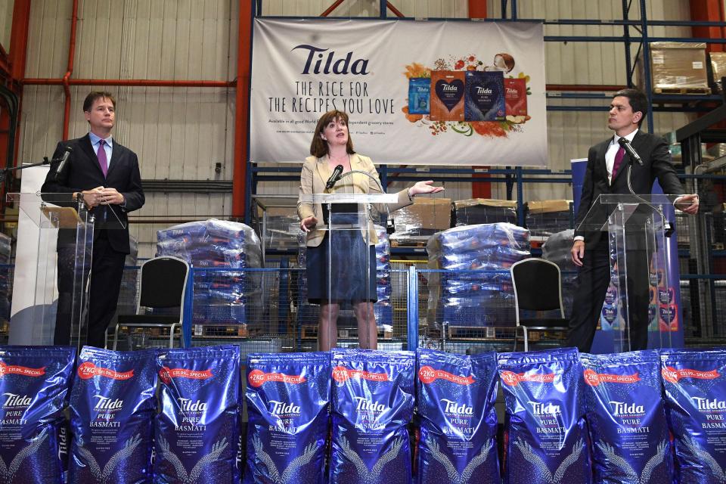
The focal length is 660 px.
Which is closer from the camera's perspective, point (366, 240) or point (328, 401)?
point (328, 401)

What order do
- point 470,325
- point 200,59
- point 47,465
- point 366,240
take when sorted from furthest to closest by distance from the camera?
point 200,59 > point 470,325 > point 366,240 > point 47,465

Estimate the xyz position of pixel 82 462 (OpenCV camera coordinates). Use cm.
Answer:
(-94, 74, 221)

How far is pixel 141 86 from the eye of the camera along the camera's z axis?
8938 millimetres

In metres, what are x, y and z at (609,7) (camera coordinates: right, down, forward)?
(3.40, -3.23, 9.11)

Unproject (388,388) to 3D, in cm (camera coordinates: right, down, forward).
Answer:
(9, 52, 234)

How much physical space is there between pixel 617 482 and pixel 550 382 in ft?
1.26

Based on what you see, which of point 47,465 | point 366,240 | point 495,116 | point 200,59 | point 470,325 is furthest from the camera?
point 200,59

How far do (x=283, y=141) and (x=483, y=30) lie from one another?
95.3 inches

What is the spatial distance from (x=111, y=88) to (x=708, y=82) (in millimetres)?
7507

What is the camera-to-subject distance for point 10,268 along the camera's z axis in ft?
16.0

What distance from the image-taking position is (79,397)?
2.29 metres

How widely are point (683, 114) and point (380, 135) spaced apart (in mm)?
4901

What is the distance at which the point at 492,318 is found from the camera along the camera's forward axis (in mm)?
4902

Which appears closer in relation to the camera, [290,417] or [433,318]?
[290,417]

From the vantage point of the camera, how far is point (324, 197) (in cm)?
270

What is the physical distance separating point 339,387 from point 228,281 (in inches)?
109

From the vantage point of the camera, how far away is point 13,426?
223cm

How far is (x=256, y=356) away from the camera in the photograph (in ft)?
7.76

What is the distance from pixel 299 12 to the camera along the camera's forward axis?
896 cm

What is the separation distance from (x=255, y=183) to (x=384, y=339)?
334 cm

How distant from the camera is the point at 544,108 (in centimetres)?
686

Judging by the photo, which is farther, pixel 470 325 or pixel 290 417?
pixel 470 325
